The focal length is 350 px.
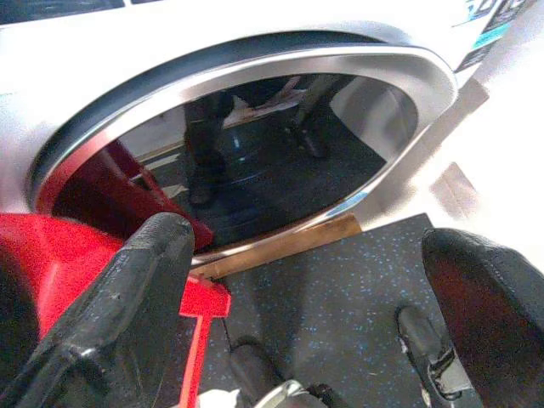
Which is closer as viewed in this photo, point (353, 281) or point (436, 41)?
point (436, 41)

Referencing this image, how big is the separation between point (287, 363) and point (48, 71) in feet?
1.926

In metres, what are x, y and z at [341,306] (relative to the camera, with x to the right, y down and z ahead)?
(0.128, 0.202, 0.658)

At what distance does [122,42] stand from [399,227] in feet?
2.143

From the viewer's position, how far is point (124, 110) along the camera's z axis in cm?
21.5

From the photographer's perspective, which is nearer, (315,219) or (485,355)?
(485,355)

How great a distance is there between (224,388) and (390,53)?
0.594 meters

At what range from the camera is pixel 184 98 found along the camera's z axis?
218 millimetres

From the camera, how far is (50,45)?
175 millimetres

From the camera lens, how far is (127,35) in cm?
18.4

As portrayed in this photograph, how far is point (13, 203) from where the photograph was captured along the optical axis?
281 millimetres

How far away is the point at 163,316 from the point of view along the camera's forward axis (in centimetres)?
7.5

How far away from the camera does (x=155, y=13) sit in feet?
0.584

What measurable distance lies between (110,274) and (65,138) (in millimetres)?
206

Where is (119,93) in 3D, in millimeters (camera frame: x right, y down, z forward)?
(-98, -69, 217)

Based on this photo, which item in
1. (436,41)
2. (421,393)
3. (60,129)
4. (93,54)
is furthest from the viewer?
(421,393)

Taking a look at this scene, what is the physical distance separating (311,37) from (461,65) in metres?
0.202

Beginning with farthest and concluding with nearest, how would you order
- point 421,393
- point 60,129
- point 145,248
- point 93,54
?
point 421,393, point 60,129, point 93,54, point 145,248

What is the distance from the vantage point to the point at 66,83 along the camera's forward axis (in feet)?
0.647

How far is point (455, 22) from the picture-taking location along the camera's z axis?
273 millimetres

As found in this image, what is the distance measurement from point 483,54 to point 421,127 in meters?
0.089

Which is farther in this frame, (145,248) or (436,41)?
(436,41)

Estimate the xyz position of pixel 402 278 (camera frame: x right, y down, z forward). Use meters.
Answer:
(0.257, 0.154, 0.687)
